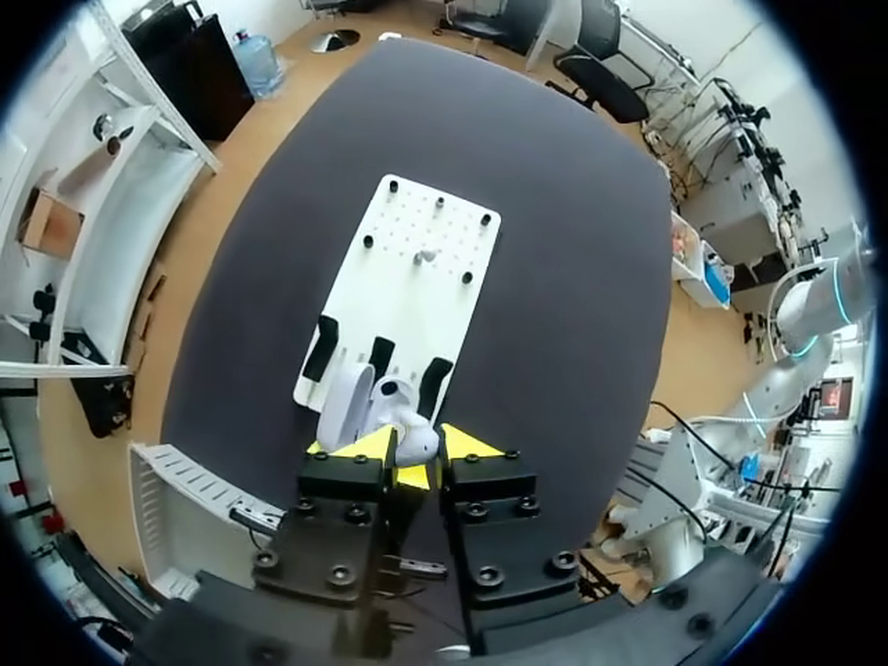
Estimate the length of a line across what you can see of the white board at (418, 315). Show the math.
Physical size ≈ 15.8 cm
Edges: (335, 284), (465, 333)
Size in pixels = √((465 − 335)² + (333 − 284)²) = 139 px
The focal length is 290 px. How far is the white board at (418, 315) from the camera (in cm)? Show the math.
Distance from the camera = focal length × physical size ÷ size in pixels = 290 × 15.8 ÷ 139 = 33.0 cm
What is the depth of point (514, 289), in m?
0.349
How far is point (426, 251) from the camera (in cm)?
30.8
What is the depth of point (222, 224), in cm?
103.4
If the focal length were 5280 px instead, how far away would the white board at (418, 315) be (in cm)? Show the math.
Distance from the camera = focal length × physical size ÷ size in pixels = 5280 × 15.8 ÷ 139 = 600.2 cm
